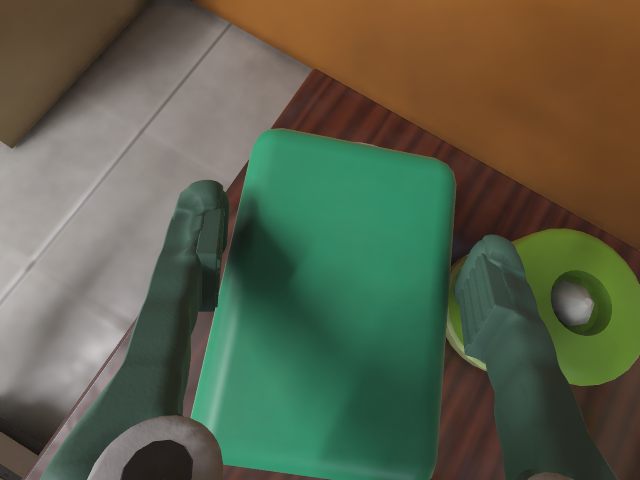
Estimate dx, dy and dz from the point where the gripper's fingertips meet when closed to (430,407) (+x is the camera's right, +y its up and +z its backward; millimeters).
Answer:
(28, -58, 10)

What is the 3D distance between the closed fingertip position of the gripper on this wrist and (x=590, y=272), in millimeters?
236

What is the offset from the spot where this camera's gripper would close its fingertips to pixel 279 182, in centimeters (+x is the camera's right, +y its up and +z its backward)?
(-2.6, 2.3, -0.2)

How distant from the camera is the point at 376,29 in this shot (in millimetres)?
763

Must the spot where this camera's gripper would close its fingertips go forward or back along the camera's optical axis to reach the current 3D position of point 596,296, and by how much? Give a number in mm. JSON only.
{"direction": "forward", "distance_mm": 139}

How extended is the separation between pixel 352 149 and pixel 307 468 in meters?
0.12

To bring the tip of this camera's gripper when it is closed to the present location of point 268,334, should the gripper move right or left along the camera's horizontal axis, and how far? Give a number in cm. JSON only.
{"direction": "left", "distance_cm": 2.9}

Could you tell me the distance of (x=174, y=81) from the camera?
0.94 metres

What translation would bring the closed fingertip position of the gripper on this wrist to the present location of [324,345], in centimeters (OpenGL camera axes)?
(-0.9, -3.6, 1.0)

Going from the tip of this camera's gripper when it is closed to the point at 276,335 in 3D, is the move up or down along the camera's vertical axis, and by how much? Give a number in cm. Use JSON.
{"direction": "down", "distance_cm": 3.3}

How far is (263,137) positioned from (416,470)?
0.13 meters

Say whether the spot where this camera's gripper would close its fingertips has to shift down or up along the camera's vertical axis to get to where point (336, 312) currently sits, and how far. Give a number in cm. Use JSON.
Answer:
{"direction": "down", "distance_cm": 2.5}

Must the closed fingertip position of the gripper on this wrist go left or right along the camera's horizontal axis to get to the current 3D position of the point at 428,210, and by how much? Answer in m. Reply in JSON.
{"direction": "right", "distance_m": 0.032}

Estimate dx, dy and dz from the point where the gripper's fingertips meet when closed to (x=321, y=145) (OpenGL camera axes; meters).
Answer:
(-0.010, 0.039, -0.008)

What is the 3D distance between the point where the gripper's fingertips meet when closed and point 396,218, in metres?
0.02

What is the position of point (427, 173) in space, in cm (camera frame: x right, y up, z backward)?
(4.4, 2.7, -14.5)

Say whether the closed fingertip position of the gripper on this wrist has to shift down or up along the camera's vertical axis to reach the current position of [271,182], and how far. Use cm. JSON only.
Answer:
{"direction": "up", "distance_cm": 2.3}

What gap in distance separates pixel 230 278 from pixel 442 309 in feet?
0.26

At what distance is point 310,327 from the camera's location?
0.414 ft

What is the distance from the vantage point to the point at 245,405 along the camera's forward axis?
0.388 ft
